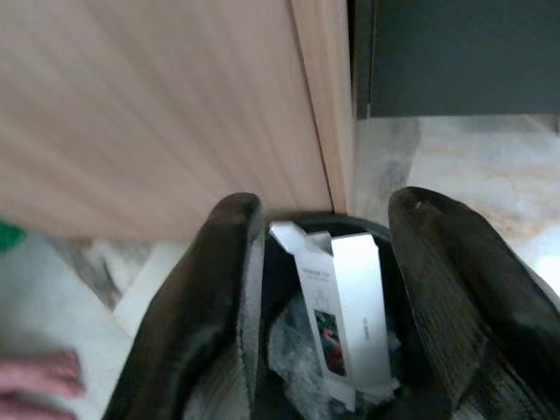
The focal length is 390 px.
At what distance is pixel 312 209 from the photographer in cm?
47.4

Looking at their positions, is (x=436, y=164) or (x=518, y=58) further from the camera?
(x=436, y=164)

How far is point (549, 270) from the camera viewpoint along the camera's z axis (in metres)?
0.64

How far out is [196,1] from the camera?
0.631 ft

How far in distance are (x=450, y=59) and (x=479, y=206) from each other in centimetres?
36.2

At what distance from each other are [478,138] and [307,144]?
0.56 meters

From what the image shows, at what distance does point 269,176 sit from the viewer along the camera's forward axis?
388mm

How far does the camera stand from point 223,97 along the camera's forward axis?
0.873ft

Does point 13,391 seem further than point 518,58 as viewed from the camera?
Yes

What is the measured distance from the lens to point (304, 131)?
30.2 centimetres

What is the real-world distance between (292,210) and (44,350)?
668mm

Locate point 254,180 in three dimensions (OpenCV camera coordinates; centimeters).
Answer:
(-2.6, -3.1, 40.1)

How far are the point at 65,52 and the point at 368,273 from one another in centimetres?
38.7

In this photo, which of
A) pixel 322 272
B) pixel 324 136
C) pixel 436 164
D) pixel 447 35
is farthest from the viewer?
pixel 436 164

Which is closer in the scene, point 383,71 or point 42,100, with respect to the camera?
point 42,100

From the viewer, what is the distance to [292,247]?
19.09 inches

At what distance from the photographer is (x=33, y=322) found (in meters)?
0.84

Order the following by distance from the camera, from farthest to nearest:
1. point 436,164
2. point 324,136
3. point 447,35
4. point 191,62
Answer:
point 436,164, point 447,35, point 324,136, point 191,62

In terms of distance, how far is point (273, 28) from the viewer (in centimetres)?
20.5

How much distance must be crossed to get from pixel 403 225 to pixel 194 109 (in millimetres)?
229

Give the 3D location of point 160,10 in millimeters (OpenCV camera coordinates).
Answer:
(-61, -103, 198)

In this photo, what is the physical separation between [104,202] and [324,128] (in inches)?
13.58

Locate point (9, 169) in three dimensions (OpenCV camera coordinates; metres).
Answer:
(-0.294, -0.044, 0.423)
